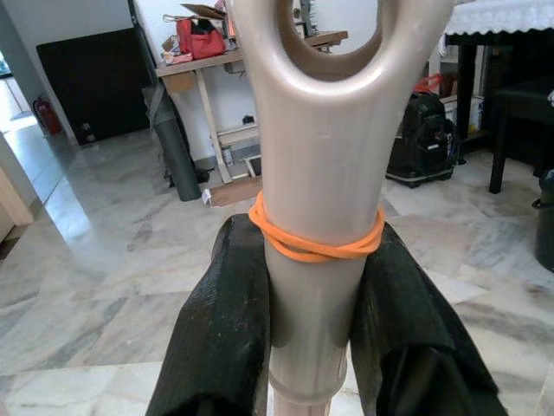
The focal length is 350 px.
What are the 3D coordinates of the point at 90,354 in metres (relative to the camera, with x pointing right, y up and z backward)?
(-0.604, -0.473, -1.117)

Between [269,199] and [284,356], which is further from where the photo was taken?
[284,356]

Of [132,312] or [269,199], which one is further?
[132,312]

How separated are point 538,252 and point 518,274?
0.330 feet

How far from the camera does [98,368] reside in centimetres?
106.6

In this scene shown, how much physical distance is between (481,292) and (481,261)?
0.493ft

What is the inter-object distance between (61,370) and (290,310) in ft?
4.284

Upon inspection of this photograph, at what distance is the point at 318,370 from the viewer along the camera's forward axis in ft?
0.292

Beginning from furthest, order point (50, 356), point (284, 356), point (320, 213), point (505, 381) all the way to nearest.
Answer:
point (50, 356) → point (505, 381) → point (284, 356) → point (320, 213)

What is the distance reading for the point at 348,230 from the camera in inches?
2.38

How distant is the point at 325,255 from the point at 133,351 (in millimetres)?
1222

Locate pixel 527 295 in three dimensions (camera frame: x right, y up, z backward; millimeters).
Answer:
(733, -264, -1042)

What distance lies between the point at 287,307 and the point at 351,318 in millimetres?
19

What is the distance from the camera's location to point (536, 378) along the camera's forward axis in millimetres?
848

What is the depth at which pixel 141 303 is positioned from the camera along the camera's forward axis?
1.288 m

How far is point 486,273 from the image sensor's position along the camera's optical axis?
1139 mm

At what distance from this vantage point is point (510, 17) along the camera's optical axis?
1.314m

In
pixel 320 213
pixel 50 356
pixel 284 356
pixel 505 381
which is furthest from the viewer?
pixel 50 356

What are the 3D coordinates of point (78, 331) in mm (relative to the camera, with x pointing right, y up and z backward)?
(-699, -433, -1215)

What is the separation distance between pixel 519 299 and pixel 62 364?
140.3 centimetres

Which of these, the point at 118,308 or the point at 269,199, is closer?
the point at 269,199

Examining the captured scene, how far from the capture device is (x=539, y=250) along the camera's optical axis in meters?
1.120

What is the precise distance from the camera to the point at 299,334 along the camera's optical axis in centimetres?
7.7
